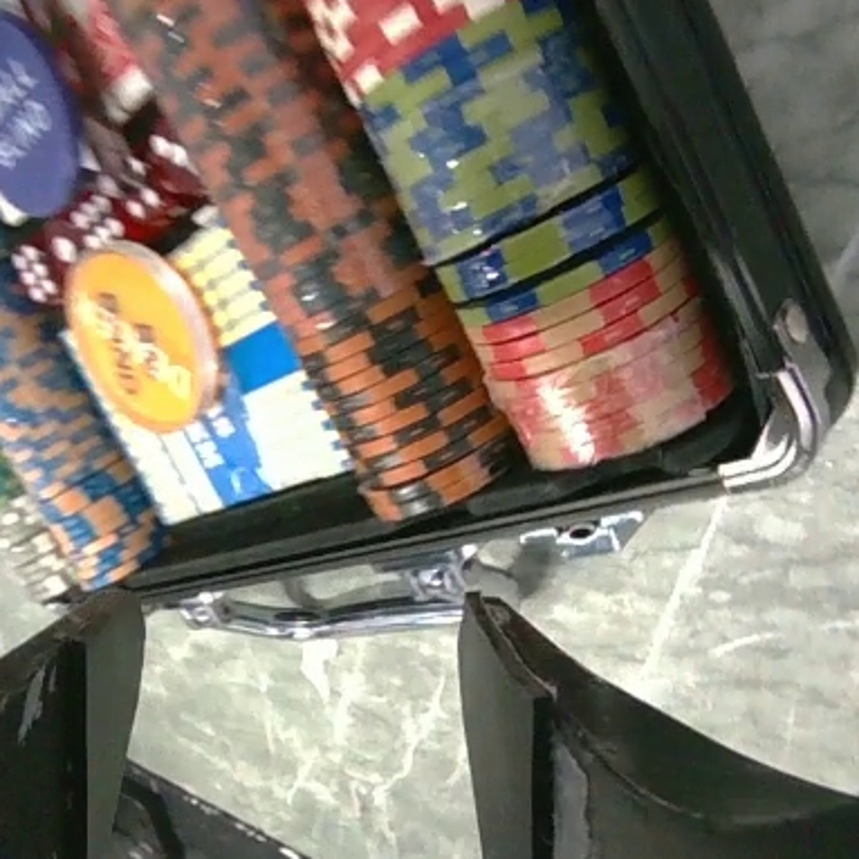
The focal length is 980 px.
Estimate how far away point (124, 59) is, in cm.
21.7
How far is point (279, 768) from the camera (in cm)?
39.0
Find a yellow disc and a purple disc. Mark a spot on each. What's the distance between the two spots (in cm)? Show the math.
Yellow disc: pixel (140, 317), depth ~ 24.0 cm
Purple disc: pixel (14, 93), depth ~ 22.8 cm
Difference in the image plane ~ 5.8 cm
Depth difference = 24.0 - 22.8 = 1.2 cm
Distance = sqrt(difference in the image plane**2 + depth difference**2) = sqrt(5.8**2 + 1.2**2) = 5.9 cm
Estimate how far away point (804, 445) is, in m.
0.151
